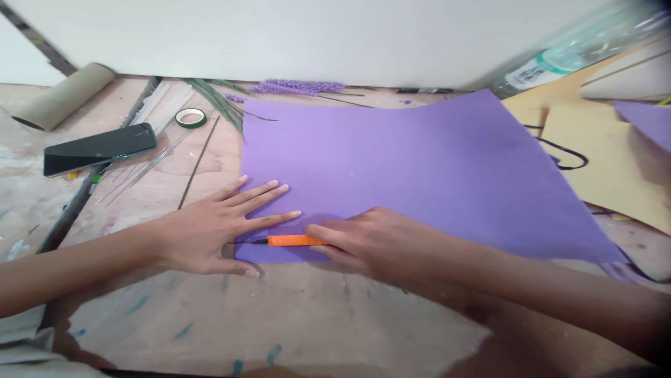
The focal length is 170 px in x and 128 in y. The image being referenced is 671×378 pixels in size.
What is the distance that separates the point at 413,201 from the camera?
0.318 meters

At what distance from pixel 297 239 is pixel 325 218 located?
0.071m

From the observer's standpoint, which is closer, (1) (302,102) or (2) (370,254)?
(2) (370,254)

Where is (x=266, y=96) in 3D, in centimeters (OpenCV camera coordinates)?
(-13.4, -25.6, 32.5)

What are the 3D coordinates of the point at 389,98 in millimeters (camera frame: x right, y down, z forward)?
(106, -262, 445)

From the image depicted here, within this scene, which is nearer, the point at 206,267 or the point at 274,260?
the point at 206,267

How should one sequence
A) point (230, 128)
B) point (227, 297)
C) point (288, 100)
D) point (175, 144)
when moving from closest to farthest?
point (227, 297) < point (175, 144) < point (230, 128) < point (288, 100)

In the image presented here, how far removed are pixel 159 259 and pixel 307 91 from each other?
17.73 inches

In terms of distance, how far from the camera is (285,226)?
8.86 inches

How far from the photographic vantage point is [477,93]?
431 mm

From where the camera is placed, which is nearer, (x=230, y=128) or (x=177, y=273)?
(x=177, y=273)

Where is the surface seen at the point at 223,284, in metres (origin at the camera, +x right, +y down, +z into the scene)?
(-0.123, 0.149, 0.166)

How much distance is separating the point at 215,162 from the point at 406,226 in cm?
26.6

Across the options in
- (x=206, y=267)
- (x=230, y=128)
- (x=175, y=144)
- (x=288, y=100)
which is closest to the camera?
(x=206, y=267)

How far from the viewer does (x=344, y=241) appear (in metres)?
0.182

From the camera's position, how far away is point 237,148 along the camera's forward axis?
0.821 ft

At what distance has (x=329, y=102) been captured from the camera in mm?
375

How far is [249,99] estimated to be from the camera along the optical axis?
0.305m

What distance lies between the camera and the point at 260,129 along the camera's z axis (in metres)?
0.271

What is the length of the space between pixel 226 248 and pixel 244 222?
5.5 centimetres

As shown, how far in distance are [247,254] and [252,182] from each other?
0.132 m

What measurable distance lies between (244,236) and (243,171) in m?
0.128

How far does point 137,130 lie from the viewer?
17.1 centimetres
